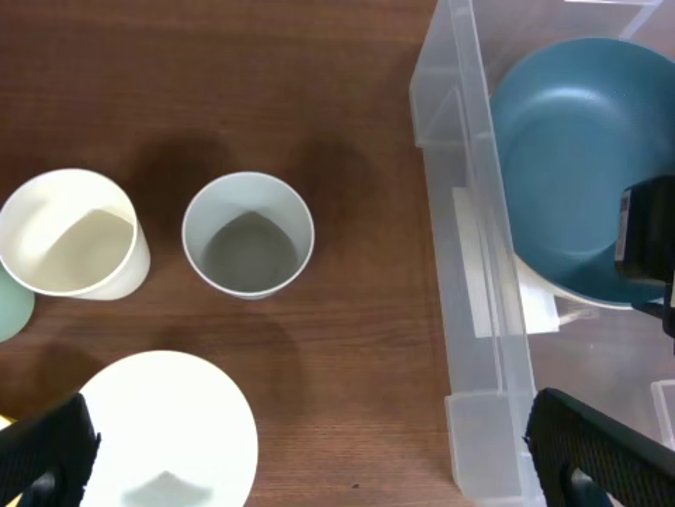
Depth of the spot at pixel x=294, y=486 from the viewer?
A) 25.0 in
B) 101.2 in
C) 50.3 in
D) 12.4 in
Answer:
D) 12.4 in
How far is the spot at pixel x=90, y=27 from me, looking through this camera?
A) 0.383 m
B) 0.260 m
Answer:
A) 0.383 m
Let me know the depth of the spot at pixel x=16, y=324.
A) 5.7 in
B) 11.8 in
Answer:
B) 11.8 in
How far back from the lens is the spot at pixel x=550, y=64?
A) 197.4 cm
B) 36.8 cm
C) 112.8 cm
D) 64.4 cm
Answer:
B) 36.8 cm
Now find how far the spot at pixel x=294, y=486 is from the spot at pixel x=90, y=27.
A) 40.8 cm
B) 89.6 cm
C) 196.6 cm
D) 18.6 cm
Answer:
A) 40.8 cm
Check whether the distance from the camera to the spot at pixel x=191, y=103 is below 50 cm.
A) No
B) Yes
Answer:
B) Yes
